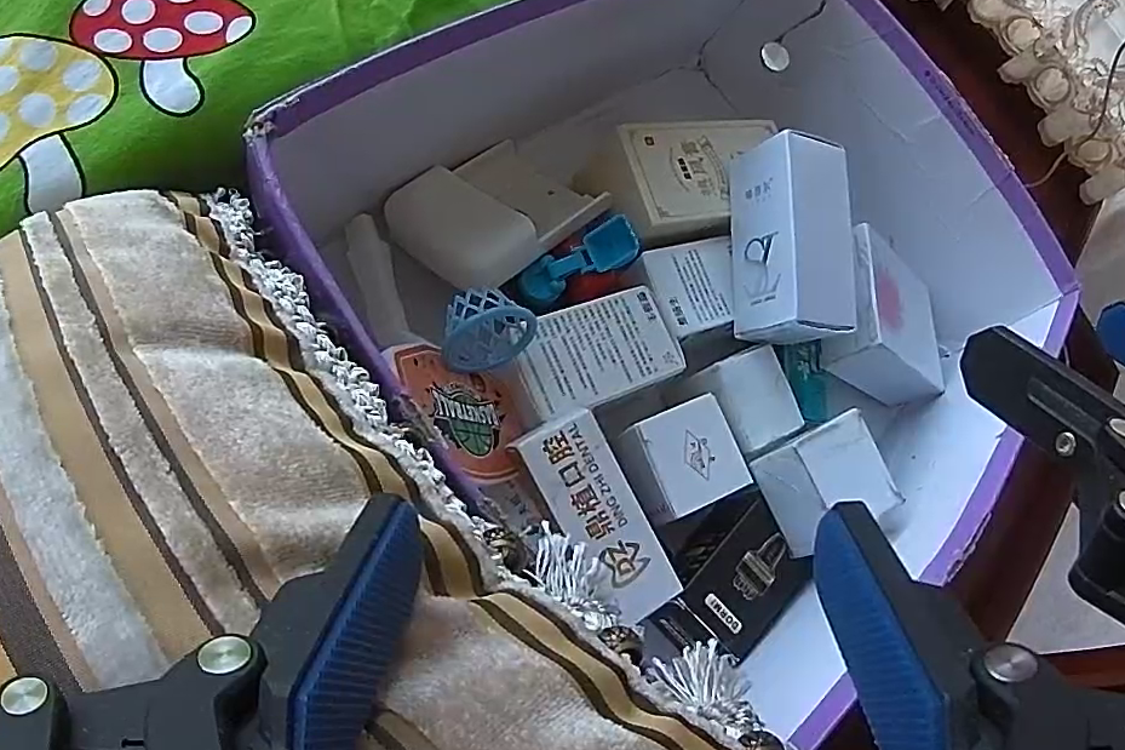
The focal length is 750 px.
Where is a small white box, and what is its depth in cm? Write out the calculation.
Pixel: (792, 183)
Opposite edges: (731, 238), (850, 235)
Size in pixels = √((850 − 731)² + (238 − 235)²) = 119 px
Physical size ≈ 5.1 cm
Depth = focal length × physical size ÷ size in pixels = 750 × 5.1 ÷ 119 = 32.1 cm
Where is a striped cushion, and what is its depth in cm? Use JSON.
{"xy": [65, 468], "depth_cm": 8.7}
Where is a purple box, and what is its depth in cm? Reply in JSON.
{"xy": [658, 35], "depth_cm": 35.7}
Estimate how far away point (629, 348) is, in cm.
29.3
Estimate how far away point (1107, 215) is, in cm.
136.9
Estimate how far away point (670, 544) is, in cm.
27.9
